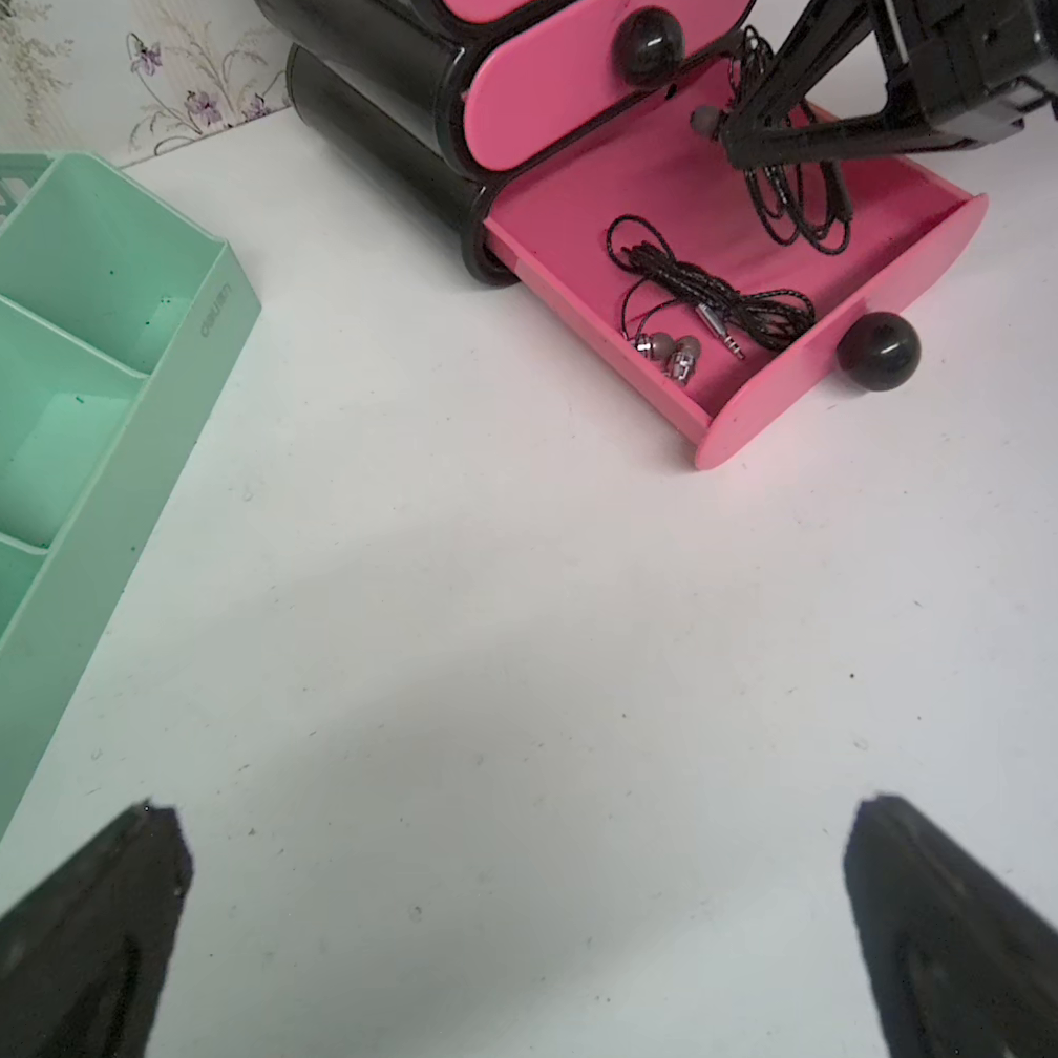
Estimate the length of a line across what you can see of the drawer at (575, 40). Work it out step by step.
Physical size ≈ 20.4 cm
Edge pixels: (315, 53), (733, 33)
Size in pixels = sqrt((733 - 315)^2 + (53 - 33)^2) = 418 px
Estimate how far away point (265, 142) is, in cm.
47.1
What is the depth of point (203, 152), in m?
0.474
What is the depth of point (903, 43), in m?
0.193
